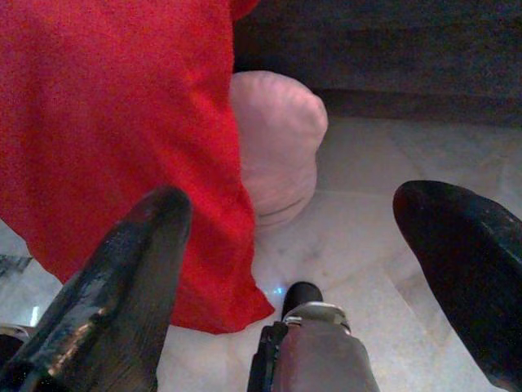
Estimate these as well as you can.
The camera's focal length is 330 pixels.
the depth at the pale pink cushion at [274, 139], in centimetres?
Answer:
~31.6 centimetres
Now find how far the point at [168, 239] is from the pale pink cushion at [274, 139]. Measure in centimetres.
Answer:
~24.7 centimetres
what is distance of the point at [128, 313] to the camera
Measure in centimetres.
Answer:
~6.0 centimetres
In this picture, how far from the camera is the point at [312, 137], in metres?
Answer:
~0.327 metres
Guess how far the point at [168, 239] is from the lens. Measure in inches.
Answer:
~3.1 inches
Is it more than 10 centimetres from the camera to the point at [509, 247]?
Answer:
no
